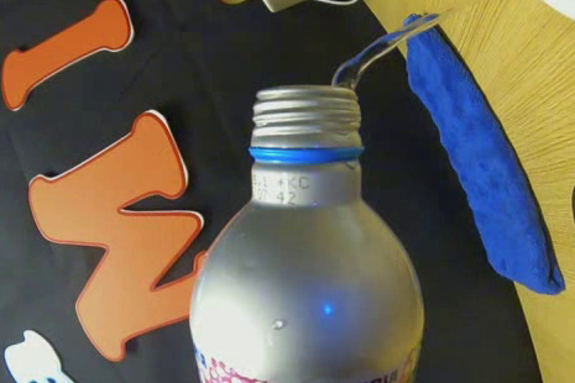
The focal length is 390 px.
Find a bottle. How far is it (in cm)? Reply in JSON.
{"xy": [308, 290], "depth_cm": 8.3}
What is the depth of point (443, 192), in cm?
51.7
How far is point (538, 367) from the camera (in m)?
0.519
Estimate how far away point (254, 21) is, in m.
0.529
